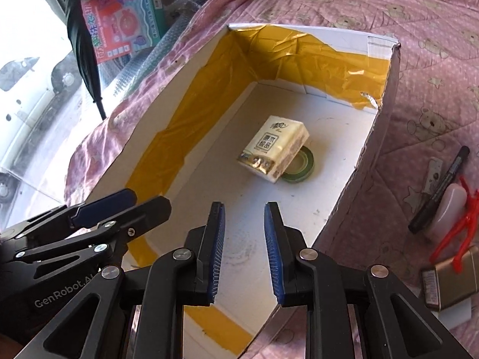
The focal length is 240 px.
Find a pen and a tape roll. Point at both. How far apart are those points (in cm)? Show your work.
Pen: at (440, 187), depth ≈ 17.8 cm
Tape roll: at (302, 164), depth ≈ 27.0 cm
Difference in the image plane ≈ 13.7 cm
Depth difference = 27.0 - 17.8 = 9.2 cm
Straight-line distance = √(difference in the image plane² + depth difference²) = √(13.7² + 9.2²) = 16.5 cm
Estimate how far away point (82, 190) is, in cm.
42.7
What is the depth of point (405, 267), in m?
0.171
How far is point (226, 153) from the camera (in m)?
0.333
